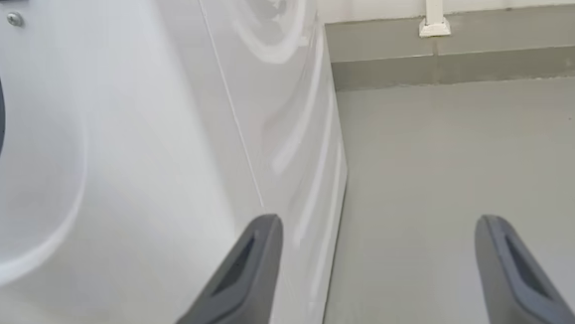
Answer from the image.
- nearest to cam (pixel (507, 124)|pixel (417, 79)): pixel (507, 124)
- camera-to-pixel (393, 44) distance (m): 0.97
- camera depth of pixel (369, 146) (m): 0.84
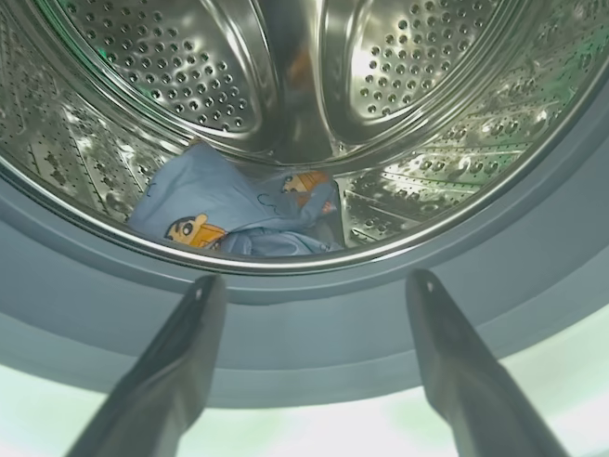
- nearest to cam (pixel (509, 326)|pixel (598, 432)): pixel (509, 326)
- camera-to-pixel (598, 405) distance (m): 0.18
- camera depth of pixel (566, 313) (m): 0.15
